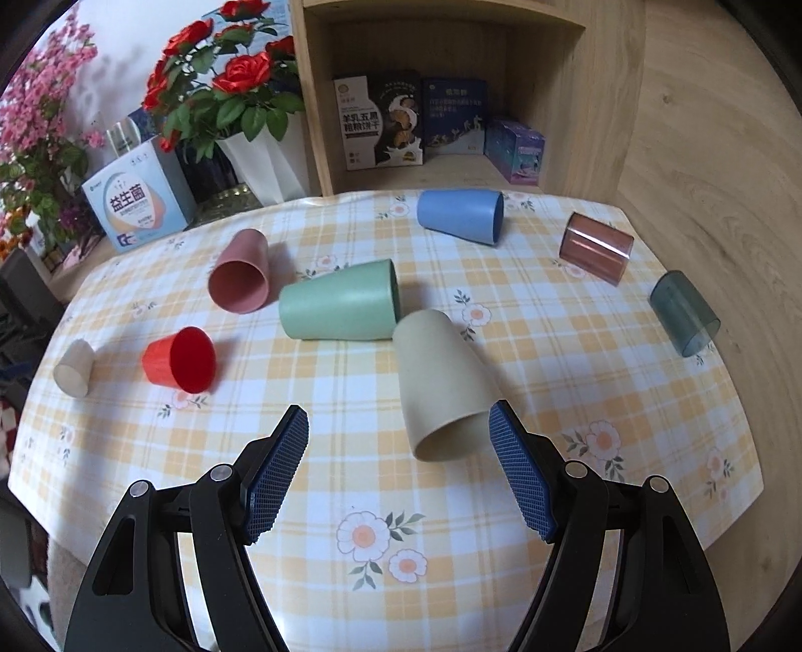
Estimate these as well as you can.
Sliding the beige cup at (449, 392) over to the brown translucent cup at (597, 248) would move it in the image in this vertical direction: up.
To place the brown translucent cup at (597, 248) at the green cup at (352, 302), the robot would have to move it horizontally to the left in the image.
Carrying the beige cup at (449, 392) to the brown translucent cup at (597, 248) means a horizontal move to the right in the frame.
